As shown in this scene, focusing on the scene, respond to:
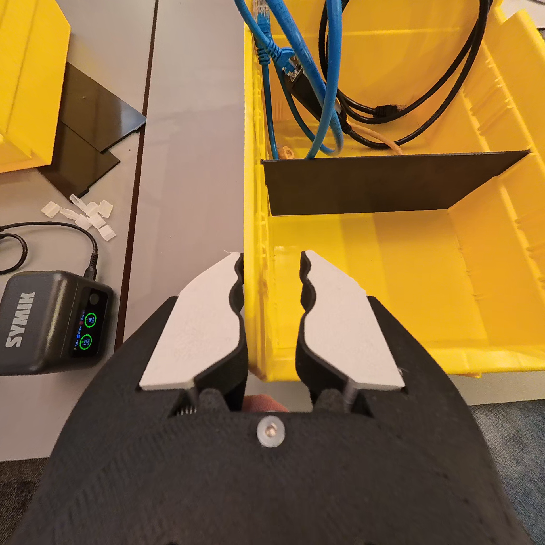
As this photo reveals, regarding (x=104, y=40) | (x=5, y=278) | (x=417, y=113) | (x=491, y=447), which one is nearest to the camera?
(x=491, y=447)

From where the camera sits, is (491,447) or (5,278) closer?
(491,447)

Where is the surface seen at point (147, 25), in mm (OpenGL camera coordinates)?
(-191, 377, -349)

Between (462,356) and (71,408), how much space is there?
30.1cm

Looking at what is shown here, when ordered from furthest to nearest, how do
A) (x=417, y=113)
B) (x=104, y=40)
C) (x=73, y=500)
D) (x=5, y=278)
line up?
(x=104, y=40) > (x=417, y=113) > (x=5, y=278) > (x=73, y=500)

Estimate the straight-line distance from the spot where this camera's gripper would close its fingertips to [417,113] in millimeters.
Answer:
277

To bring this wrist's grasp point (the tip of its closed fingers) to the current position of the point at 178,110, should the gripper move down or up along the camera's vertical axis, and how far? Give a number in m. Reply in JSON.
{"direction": "up", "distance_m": 0.193}

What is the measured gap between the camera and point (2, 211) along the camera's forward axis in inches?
10.16

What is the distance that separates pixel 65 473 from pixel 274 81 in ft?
1.014

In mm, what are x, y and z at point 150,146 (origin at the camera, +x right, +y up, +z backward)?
(-144, 148, -270)

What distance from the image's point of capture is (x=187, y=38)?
330 mm

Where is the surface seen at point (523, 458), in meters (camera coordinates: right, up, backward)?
(0.203, -0.151, -0.185)

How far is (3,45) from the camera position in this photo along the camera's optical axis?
0.227m

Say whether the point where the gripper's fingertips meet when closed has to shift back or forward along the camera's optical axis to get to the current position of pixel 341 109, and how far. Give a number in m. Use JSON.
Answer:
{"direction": "forward", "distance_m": 0.081}

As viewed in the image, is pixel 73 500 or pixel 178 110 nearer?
pixel 73 500

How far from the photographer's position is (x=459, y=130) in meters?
0.221

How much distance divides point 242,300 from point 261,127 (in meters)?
0.150

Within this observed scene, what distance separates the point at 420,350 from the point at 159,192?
0.891 ft

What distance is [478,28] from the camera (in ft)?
0.618

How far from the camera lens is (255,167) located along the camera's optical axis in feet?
0.471

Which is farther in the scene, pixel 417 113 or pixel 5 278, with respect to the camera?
pixel 417 113

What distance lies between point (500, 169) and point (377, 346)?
0.210 metres

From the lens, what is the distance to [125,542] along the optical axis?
0.119 ft

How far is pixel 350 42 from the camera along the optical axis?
0.701 feet

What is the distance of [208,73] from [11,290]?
1.085ft

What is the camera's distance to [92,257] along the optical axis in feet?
0.745

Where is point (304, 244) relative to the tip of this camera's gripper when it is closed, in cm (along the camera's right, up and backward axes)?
(3.2, 1.7, -8.4)
